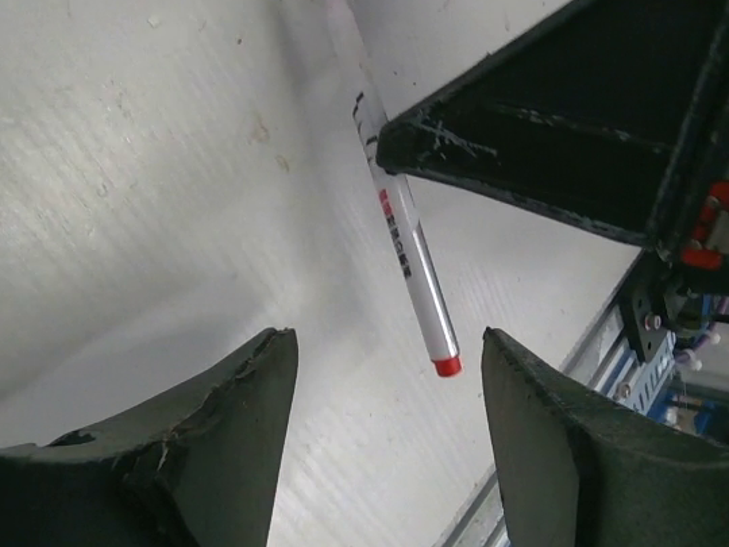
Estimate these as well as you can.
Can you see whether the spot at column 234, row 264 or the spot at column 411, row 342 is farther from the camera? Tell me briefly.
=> The spot at column 411, row 342, I'd say.
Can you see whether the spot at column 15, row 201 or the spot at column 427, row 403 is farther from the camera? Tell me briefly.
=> The spot at column 427, row 403, I'd say.
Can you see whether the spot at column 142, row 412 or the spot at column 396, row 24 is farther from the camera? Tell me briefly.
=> The spot at column 396, row 24, I'd say.
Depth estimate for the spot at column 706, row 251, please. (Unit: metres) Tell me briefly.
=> Close to 0.11 m.
